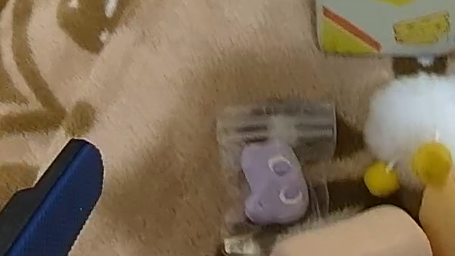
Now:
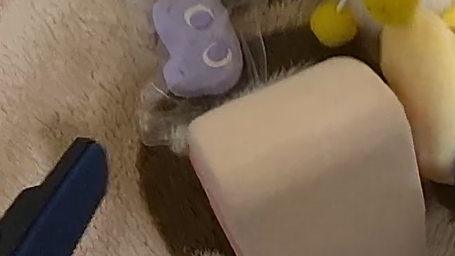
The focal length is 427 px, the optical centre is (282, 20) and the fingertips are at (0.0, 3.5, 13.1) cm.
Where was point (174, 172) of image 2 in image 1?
out of view
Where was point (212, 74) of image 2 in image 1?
[285, 208]
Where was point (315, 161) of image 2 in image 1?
out of view
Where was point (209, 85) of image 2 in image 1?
[282, 217]
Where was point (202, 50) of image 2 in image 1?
[279, 190]
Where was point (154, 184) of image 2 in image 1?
out of view
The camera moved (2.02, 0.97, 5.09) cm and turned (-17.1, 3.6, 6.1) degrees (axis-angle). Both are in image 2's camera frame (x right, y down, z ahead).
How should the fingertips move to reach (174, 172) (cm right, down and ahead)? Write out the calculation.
Same point in image 1: out of view, so can't triangulate
Depth by eye ≈ 15.1 cm
Right of the camera ≈ -4.1 cm
Down from the camera ≈ 5.7 cm
Offset = (right, down, depth) - fingertips = (-4.1, 5.7, 15.1) - (0.0, 3.5, 13.1) = (-4.1, 2.2, 2.0) cm
Is that point where the fingertips would close? no
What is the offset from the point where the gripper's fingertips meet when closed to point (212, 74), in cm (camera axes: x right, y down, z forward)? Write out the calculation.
Same point in image 1: (285, 208)
Lens distortion: large, but it has little effect on this depth
Corrected for the turn = (285, 208) rotated by (17.1, -3.6, -6.1) degrees = (271, 70)
Disparity in x = 271 - 212 = 59 px
Pixels from centre = 271 - 282 = -11 px
Depth = (focal length × move right - pixels from centre × move ahead) / disparity = (427 × 2.02 - (-11) × 5.09) / 59 = (862.54 - (-55.99)) / 59 = 918.53 / 59 = 15.6 cm
Right of the camera = (x - centre x) × depth / focal length = (212 - 282) × 15.6 / 427 = -2.6 cm
Down from the camera = (y - centre y) × depth / focal length = (74 - 20) × 15.6 / 427 = 2.0 cm
Offset = (right, down, depth) - fingertips = (-2.6, 2.0, 15.6) - (0.0, 3.5, 13.1) = (-2.6, -1.5, 2.5) cm
Is that point where the fingertips would close? no
